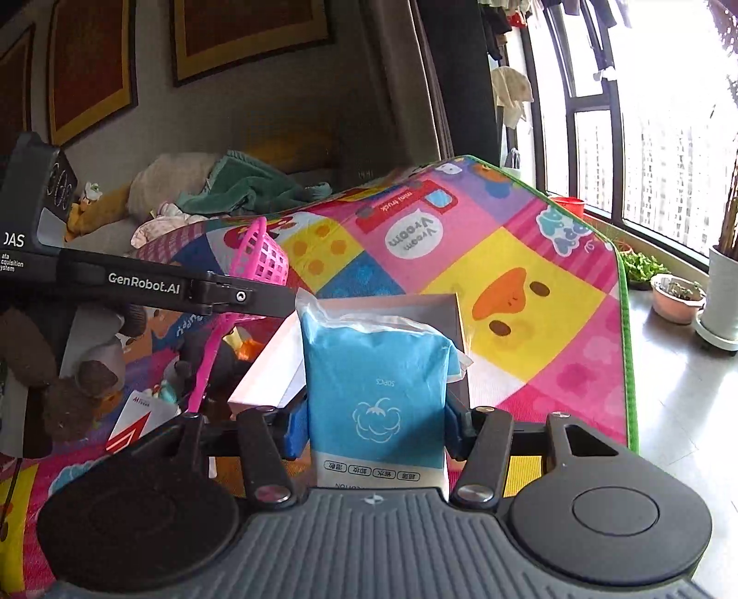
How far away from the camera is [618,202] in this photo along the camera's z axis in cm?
204.4

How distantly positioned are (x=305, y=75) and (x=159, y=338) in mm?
1099

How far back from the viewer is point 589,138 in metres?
2.212

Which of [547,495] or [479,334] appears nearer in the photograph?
[547,495]

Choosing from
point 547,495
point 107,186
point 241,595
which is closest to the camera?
point 241,595

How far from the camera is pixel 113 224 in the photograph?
108.8cm

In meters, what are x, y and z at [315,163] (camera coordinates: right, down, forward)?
(-0.189, -0.491, 1.043)

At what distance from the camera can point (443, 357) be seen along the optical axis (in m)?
0.123

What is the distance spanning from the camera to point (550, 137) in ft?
8.962

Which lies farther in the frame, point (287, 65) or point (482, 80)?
point (287, 65)

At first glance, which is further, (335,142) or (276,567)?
(335,142)

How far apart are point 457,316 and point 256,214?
32.22 inches

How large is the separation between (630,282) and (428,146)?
1.672 metres

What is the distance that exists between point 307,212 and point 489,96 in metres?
0.735

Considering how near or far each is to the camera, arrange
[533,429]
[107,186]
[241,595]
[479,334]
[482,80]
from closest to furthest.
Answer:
1. [241,595]
2. [533,429]
3. [479,334]
4. [482,80]
5. [107,186]

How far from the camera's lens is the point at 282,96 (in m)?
1.093

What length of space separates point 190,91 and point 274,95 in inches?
15.56

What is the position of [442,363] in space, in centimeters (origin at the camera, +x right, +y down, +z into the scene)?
(2.5, 1.8, 12.3)

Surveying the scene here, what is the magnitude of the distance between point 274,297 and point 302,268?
333 millimetres

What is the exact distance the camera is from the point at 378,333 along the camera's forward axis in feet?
0.417

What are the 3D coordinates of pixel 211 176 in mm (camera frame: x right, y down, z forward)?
(-527, -446, 973)

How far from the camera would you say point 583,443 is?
7.6 cm

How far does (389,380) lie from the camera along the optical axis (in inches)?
4.67
